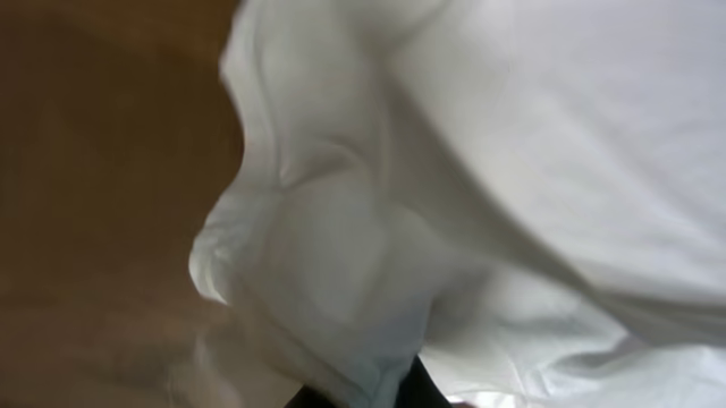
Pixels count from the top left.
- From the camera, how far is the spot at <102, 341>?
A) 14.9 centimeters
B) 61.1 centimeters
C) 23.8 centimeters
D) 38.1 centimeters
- C
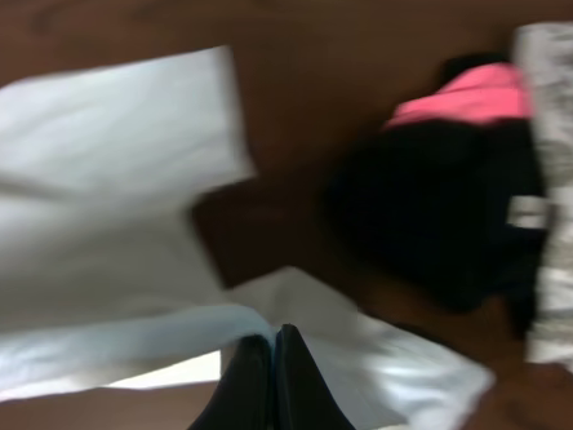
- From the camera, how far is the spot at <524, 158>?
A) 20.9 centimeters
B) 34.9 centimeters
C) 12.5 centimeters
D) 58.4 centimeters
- B
